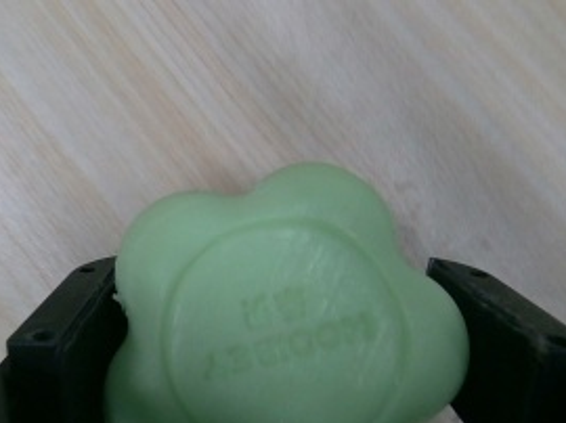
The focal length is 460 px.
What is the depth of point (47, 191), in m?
0.111
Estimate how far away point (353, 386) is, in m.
0.066
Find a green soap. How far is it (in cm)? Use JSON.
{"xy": [294, 352], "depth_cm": 6.6}
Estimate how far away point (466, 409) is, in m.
0.081
